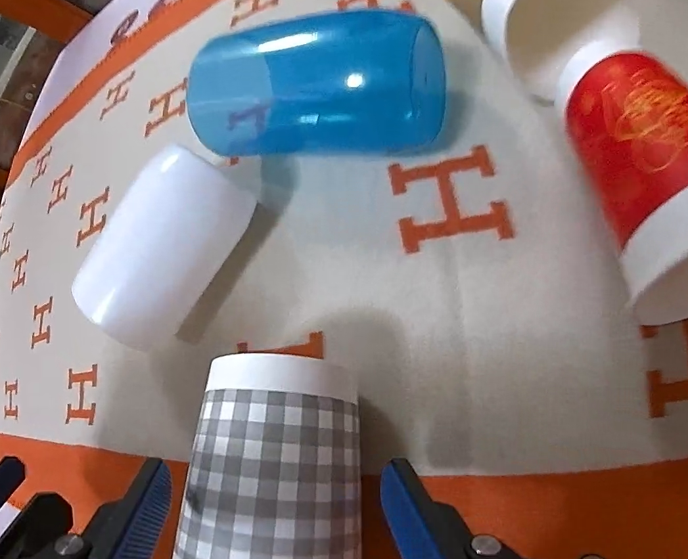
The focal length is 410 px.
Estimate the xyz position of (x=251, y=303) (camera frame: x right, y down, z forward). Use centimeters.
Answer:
(-4.3, 1.1, 18.6)

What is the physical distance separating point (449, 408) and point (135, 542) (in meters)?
0.111

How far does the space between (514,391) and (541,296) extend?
0.035 metres

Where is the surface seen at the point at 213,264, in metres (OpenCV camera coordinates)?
(-0.059, -0.008, 0.176)

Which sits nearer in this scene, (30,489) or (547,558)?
(547,558)

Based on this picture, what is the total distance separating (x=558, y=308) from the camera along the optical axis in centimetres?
13.0

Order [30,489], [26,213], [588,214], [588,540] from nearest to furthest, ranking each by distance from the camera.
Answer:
[588,540], [588,214], [30,489], [26,213]

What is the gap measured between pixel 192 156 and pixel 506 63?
13.3 cm

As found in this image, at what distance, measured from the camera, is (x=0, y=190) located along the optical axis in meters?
0.936

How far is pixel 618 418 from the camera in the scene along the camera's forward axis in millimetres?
110

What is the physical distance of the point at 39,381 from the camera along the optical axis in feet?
0.877

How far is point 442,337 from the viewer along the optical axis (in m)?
0.145

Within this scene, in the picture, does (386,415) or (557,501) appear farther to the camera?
(386,415)

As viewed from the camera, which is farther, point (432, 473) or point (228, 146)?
point (228, 146)

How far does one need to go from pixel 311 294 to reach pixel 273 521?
100 millimetres

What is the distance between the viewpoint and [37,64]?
3.662 ft

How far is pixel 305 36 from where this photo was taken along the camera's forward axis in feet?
0.456

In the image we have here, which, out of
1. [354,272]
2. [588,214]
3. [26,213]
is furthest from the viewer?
[26,213]

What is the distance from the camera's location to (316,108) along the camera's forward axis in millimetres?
148

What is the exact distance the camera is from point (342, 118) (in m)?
0.149

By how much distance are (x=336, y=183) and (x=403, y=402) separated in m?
0.101

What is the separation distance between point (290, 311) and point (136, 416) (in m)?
0.118

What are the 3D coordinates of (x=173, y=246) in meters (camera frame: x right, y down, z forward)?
(-0.072, -0.016, 0.162)
